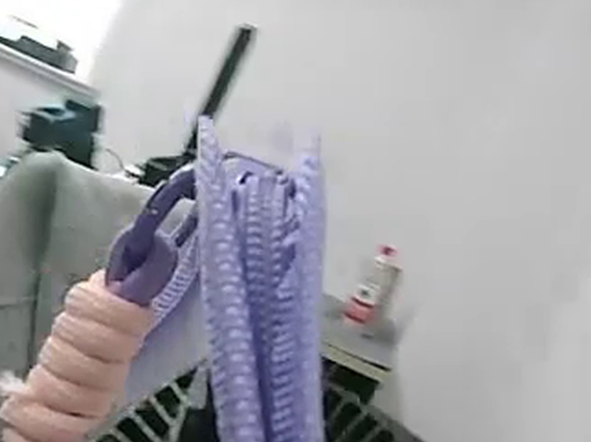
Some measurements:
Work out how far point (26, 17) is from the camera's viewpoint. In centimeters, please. 217.2 cm.
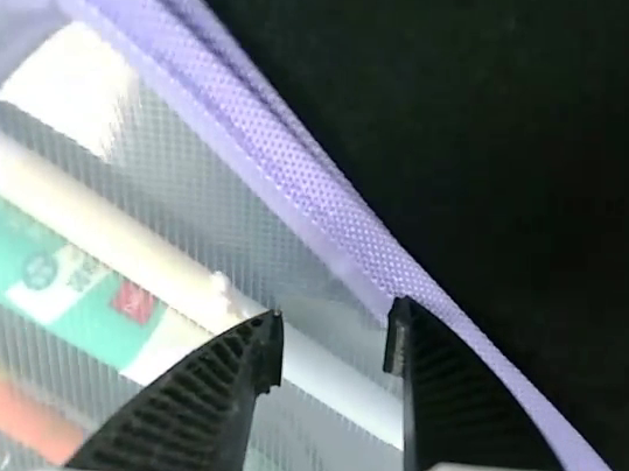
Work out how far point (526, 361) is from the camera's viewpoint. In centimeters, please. 15.1 cm.
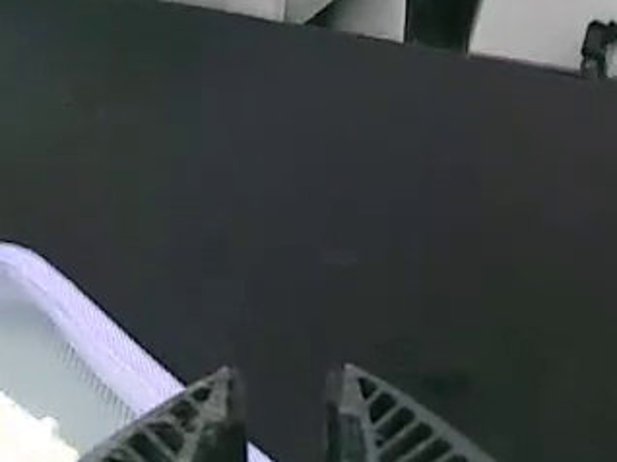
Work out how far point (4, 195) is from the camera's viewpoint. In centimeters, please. 32.6 cm.
